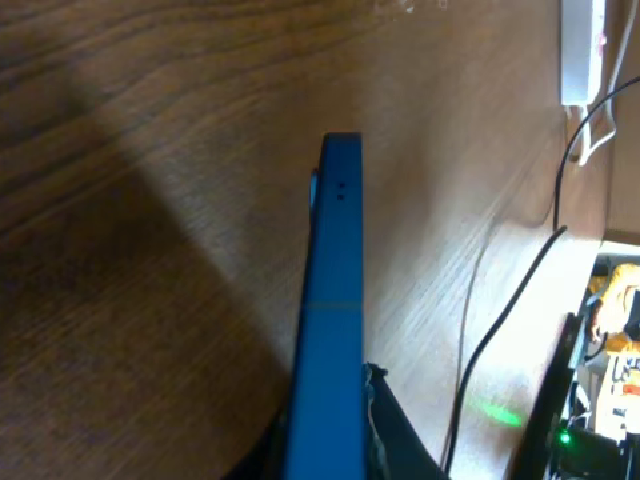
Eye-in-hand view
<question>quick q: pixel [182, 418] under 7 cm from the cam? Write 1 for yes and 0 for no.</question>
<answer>0</answer>
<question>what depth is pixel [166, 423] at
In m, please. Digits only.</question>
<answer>0.120</answer>
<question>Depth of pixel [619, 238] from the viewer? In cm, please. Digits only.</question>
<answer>81.0</answer>
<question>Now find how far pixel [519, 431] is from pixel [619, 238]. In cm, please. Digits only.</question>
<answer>56.4</answer>
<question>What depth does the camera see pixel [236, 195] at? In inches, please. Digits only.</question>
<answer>5.1</answer>
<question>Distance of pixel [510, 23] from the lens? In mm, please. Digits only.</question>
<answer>276</answer>
